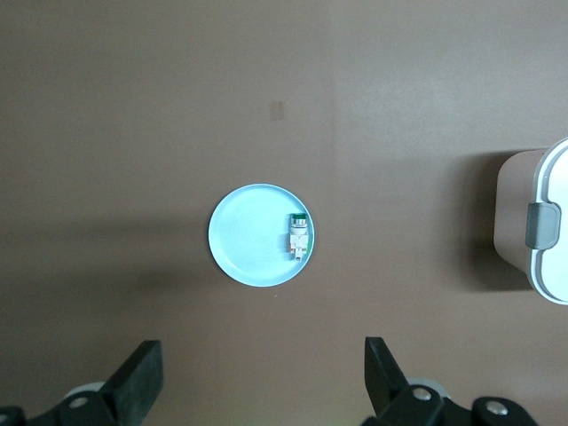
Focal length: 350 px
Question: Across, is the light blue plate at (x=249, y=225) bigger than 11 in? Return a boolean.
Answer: false

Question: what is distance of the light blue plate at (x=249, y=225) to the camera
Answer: around 61.2 cm

